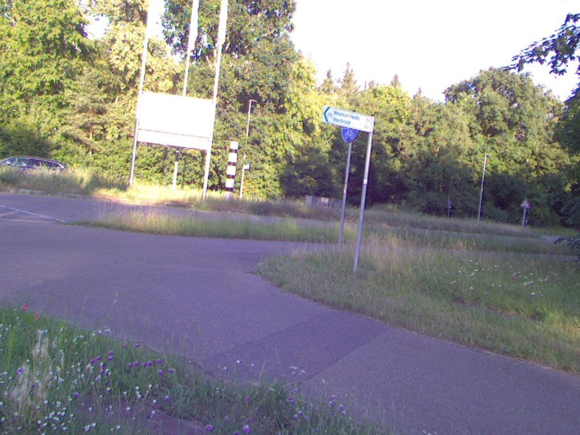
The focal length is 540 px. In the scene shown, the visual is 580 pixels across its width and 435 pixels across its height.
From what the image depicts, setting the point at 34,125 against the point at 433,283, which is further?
the point at 34,125

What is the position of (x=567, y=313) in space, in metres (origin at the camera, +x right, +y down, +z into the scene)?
(3.90, 1.29, 7.76)

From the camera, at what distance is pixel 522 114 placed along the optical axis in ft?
233

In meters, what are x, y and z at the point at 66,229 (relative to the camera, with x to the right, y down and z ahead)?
(-4.84, 0.25, 11.53)

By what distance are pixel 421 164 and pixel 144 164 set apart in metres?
37.1

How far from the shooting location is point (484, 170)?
72552mm

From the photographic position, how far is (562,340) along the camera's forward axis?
6198 mm

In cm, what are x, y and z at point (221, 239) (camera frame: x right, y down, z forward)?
(-169, 50, 1311)

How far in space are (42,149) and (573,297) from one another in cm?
3932

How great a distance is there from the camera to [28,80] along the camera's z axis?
45304mm

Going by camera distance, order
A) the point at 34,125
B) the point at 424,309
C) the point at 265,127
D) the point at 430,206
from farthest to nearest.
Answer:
the point at 430,206, the point at 265,127, the point at 34,125, the point at 424,309

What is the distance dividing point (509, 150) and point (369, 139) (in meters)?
72.4

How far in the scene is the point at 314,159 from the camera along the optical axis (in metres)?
54.2

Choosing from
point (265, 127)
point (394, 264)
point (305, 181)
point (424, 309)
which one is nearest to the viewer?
point (424, 309)

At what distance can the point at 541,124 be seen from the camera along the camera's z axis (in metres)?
78.5

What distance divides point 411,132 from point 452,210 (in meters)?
13.6

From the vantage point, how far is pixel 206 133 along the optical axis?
77.3ft

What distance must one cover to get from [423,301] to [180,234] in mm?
6998

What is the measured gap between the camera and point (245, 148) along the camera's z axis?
46647 mm

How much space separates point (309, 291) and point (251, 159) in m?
41.1

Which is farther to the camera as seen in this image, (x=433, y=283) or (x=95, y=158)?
(x=95, y=158)

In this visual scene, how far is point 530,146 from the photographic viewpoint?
7406cm
